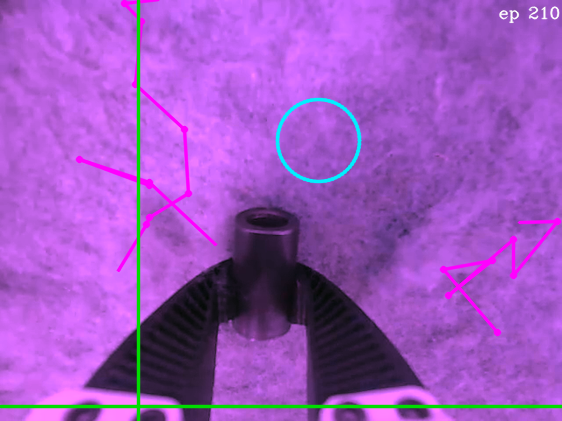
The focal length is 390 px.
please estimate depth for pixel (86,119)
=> 107 mm
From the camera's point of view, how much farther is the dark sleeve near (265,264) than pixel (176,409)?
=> 32 mm
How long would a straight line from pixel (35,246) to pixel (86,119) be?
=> 44 mm
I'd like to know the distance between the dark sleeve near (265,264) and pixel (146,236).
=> 40 mm
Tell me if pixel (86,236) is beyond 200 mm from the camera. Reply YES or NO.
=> NO
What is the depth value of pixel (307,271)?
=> 117 mm
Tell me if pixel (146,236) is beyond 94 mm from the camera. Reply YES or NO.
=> YES
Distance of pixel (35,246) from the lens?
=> 120 mm
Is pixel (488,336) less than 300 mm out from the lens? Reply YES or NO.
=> YES
